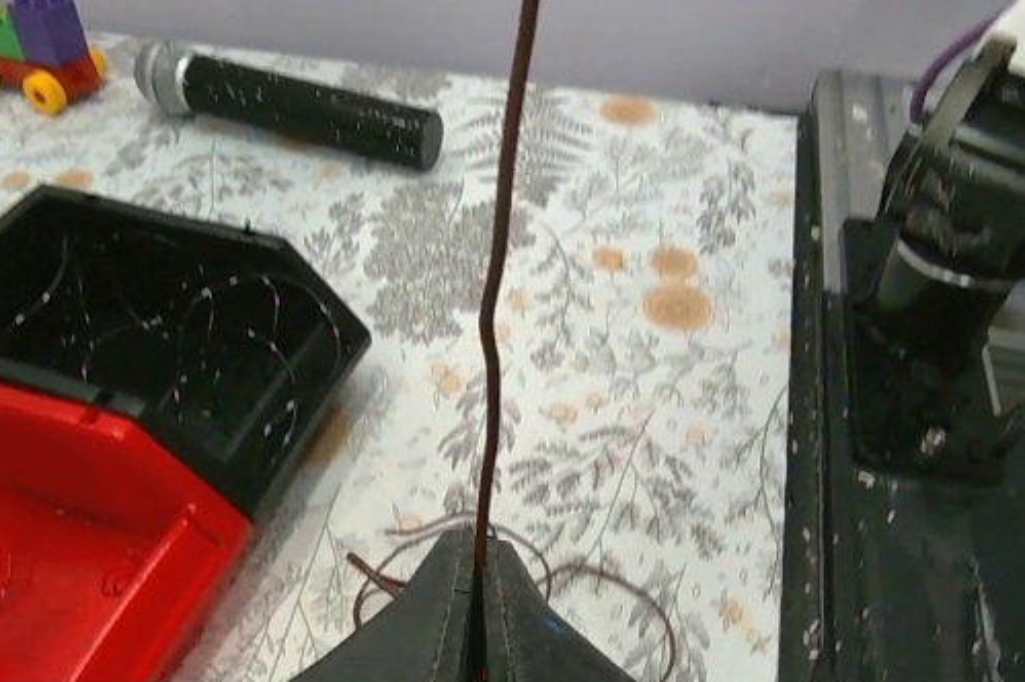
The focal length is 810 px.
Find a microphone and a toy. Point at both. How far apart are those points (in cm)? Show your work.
Microphone: pixel (181, 81), depth ≈ 55.9 cm
Toy: pixel (31, 48), depth ≈ 57.5 cm
Offset across the image ≈ 11.9 cm
Depth offset = 57.5 − 55.9 = 1.6 cm
Straight-line distance = √(offset across the image² + depth offset²) = √(11.9² + 1.6²) = 12.0 cm
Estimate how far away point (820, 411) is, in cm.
41.6
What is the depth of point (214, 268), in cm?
39.1
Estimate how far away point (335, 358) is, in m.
0.389
